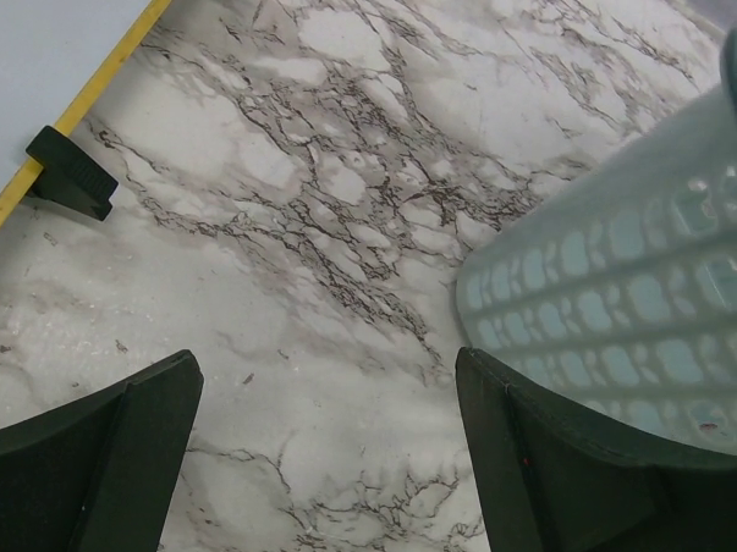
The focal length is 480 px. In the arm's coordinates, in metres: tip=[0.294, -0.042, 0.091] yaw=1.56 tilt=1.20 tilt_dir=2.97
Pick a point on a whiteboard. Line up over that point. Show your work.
Whiteboard: pixel (26, 54)
Spot straight below the gripper: (267, 386)
Offset right in the image ~ -0.106 m
Offset up in the image ~ 0.111 m
Image right, in the arm's axes = (cos(yaw), sin(yaw)) = (cos(1.56), sin(1.56)) = (0.011, 1.000)
Image up, in the arm's axes = (-sin(yaw), cos(yaw)) = (-1.000, 0.011)
Move = offset right * image right + offset up * image up = -0.106 * (0.011, 1.000) + 0.111 * (-1.000, 0.011) = (-0.112, -0.105) m
Goal = tip + move = (0.294, -0.042) + (-0.112, -0.105) = (0.182, -0.147) m
Distance to move = sqrt((-0.112)**2 + (-0.105)**2) = 0.154 m
Lined up to begin with (within 0.02 m)? 0.154 >= 0.02, so no
